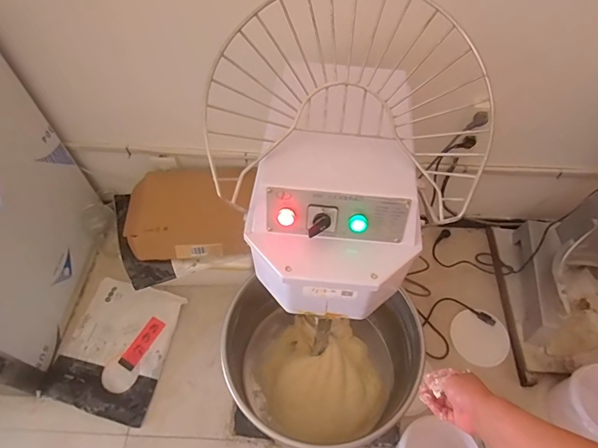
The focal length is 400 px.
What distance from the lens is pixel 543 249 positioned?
114.8cm

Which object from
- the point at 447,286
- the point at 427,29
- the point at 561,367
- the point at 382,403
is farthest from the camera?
the point at 447,286

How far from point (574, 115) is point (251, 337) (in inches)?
38.51

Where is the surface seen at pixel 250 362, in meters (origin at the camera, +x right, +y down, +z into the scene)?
(-0.118, 0.342, 1.003)

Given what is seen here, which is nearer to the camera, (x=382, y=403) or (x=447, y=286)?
(x=382, y=403)

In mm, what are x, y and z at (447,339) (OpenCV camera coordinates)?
(457, 354, 1218)

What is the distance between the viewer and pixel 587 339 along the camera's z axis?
1080mm

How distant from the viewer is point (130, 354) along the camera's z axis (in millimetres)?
1228

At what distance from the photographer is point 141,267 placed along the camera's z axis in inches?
46.78

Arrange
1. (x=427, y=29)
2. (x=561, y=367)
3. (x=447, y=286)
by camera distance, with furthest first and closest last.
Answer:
(x=447, y=286) > (x=561, y=367) > (x=427, y=29)

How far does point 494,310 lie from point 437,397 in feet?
2.521

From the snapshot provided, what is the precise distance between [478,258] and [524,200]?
0.779 feet

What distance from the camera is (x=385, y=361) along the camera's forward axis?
3.287 ft

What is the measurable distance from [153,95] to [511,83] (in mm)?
1017

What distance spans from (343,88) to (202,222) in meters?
0.661

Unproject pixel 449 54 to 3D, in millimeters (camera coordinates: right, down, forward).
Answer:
(216, -243, 571)

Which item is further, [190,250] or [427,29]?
[190,250]

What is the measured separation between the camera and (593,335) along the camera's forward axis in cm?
107.7

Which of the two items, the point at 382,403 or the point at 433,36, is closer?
the point at 433,36

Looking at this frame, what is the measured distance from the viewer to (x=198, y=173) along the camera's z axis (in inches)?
45.66

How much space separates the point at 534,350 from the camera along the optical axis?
1.116 meters

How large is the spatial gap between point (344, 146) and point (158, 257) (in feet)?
2.427

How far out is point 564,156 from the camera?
3.491ft
